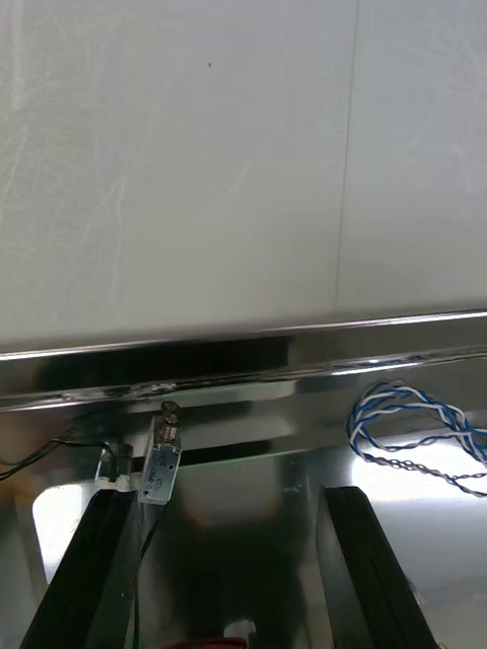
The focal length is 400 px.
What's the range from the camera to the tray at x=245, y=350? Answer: 139 millimetres.
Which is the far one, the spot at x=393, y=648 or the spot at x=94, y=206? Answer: The spot at x=94, y=206.
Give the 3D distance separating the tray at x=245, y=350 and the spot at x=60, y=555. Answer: 101 millimetres.
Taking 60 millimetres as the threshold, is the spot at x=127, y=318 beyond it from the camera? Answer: Yes.
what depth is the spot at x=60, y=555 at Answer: 144 millimetres.
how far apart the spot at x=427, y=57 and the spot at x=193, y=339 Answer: 119 millimetres.
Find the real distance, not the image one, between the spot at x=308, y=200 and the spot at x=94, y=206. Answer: 68 millimetres.
